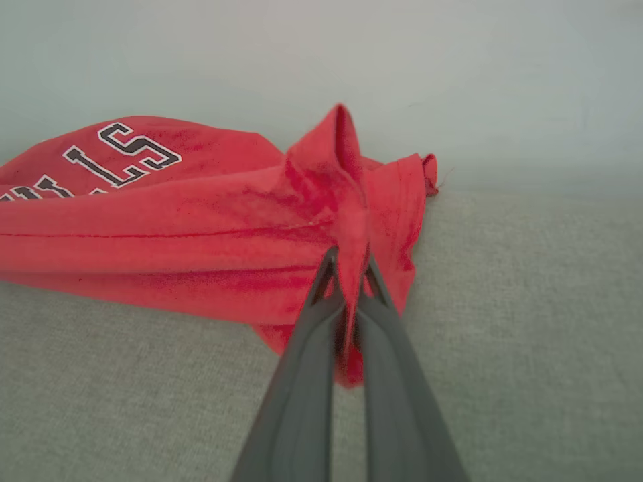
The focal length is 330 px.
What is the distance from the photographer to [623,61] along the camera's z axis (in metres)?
0.238

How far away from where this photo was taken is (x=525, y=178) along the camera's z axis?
0.353m

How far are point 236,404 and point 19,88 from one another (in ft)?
1.639

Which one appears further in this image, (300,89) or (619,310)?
(300,89)

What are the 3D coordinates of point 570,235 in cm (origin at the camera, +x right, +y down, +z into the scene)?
(16.5, -0.3, 20.2)

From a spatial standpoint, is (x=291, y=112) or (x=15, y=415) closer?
(x=15, y=415)

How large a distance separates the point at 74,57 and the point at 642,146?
1.965 ft

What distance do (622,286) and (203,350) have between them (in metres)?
0.242

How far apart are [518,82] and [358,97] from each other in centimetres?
14.8

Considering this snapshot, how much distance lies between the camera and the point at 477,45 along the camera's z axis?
26.0 centimetres

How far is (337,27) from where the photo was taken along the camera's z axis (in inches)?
10.88

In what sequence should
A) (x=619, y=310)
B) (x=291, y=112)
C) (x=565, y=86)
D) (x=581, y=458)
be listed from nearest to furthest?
(x=581, y=458) → (x=619, y=310) → (x=565, y=86) → (x=291, y=112)

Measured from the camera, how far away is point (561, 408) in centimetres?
14.1

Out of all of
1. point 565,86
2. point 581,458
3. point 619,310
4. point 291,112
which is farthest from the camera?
point 291,112

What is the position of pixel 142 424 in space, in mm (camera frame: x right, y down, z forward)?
(-86, 89, 162)

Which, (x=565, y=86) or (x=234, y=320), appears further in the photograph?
(x=565, y=86)

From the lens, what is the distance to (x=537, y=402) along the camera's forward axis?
0.472ft

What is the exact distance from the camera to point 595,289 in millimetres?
175

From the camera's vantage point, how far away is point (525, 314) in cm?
17.1

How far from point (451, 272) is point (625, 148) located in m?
0.270

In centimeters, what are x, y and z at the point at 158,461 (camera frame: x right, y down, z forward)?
(-7.4, 10.0, 15.1)

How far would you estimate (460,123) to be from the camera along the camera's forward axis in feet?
1.047

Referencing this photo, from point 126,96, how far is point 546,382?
18.68 inches
